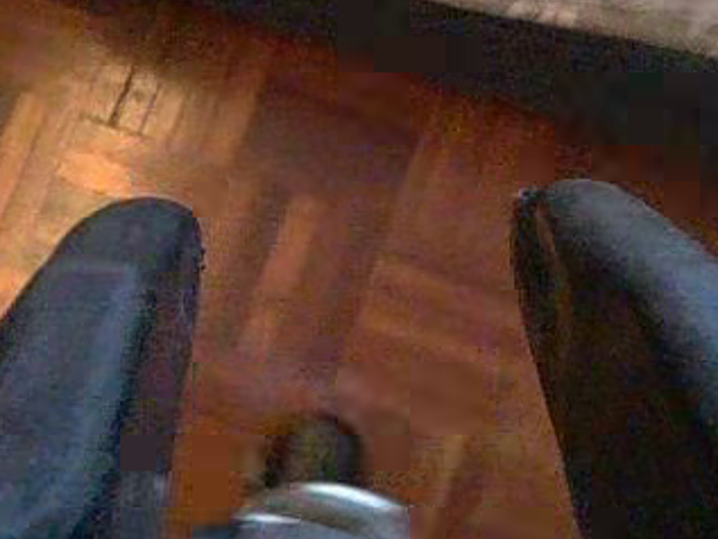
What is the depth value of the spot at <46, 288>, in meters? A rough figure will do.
0.07 m
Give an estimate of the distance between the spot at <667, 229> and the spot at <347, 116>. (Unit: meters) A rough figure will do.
0.62 m
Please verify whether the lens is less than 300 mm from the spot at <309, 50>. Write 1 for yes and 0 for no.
0
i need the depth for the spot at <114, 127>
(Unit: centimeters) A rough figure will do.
68 cm
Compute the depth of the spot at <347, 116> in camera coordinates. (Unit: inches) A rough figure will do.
27 in
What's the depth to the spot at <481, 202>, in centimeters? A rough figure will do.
69 cm
